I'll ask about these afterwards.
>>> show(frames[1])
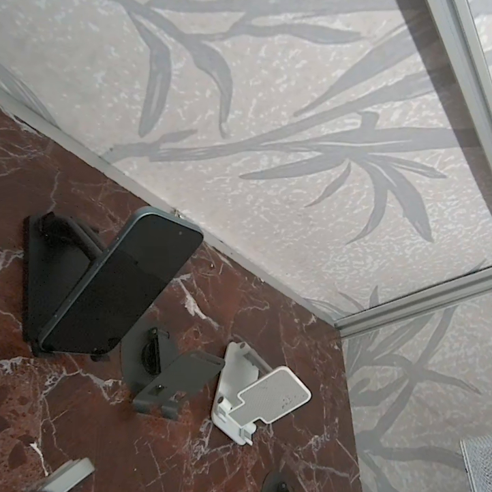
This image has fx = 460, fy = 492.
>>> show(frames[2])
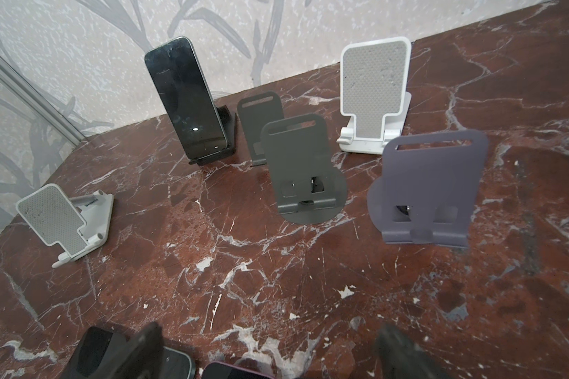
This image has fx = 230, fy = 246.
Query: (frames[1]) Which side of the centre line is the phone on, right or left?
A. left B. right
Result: A
